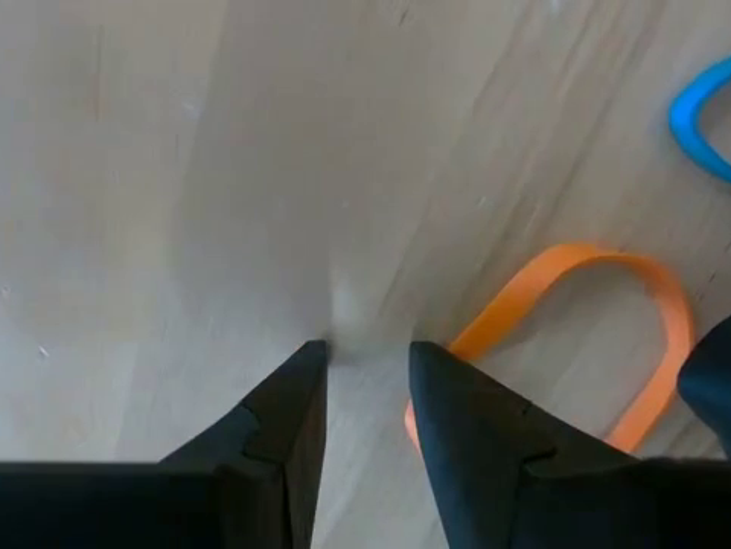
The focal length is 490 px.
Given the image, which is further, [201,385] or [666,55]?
[201,385]

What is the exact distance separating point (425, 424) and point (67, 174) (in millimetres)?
85

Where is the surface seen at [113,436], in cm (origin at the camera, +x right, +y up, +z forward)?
(-6.2, -4.0, 11.6)

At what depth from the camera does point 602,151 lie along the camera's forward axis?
3.59 inches

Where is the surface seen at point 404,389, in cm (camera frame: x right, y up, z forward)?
(0.8, -2.6, 11.1)

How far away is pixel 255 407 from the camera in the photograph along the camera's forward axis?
7.1cm

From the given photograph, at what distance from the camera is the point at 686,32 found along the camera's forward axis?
0.276 feet

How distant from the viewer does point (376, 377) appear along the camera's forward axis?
0.11 meters

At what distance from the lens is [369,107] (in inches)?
3.47

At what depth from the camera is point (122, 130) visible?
0.09 metres

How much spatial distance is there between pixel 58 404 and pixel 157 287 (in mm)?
43

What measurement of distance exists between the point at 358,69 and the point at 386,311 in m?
0.05

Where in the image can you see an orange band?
(472,339)

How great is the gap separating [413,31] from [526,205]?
3.7 cm

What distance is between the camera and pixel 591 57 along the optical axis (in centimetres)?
8.5

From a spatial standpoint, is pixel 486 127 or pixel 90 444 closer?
pixel 486 127

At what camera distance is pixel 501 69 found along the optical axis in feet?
0.28
